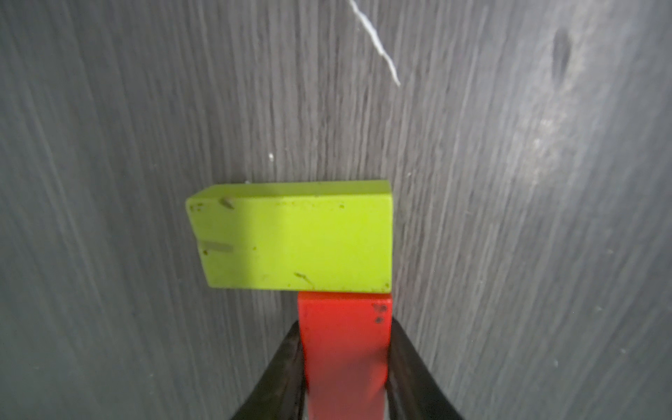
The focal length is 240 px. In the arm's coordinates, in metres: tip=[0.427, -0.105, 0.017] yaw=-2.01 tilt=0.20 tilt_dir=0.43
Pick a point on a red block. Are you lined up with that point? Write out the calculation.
Red block: pixel (345, 345)
Spot straight below the gripper: (342, 335)
Error right in the image ≈ 0.003 m
Error up in the image ≈ 0.010 m (measured parallel to the ground, though from here the point appears below the landing spot)
Image right, in the arm's axes = (cos(yaw), sin(yaw)) = (cos(-2.01), sin(-2.01)) = (-0.425, -0.905)
Image up, in the arm's axes = (-sin(yaw), cos(yaw)) = (0.905, -0.425)
Move = error right × image right + error up × image up = 0.003 × (-0.425, -0.905) + 0.010 × (0.905, -0.425) = (0.008, -0.007) m
Target = tip + move = (0.427, -0.105) + (0.008, -0.007) = (0.435, -0.112) m
Distance to move = √(0.008² + (-0.007)²) = 0.011 m
Lined up (within 0.02 m)? 0.011 < 0.02, so yes
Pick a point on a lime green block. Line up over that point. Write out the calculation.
Lime green block: pixel (291, 236)
Spot straight below the gripper: (342, 335)
Error right in the image ≈ -0.013 m
Error up in the image ≈ 0.048 m
Image right, in the arm's axes = (cos(yaw), sin(yaw)) = (cos(-2.01), sin(-2.01)) = (-0.425, -0.905)
Image up, in the arm's axes = (-sin(yaw), cos(yaw)) = (0.905, -0.425)
Move = error right × image right + error up × image up = -0.013 × (-0.425, -0.905) + 0.048 × (0.905, -0.425) = (0.049, -0.009) m
Target = tip + move = (0.427, -0.105) + (0.049, -0.009) = (0.476, -0.114) m
Distance to move = √(0.049² + (-0.009)²) = 0.050 m
Lined up before the move (within 0.02 m)? 0.050 ≥ 0.02, so no
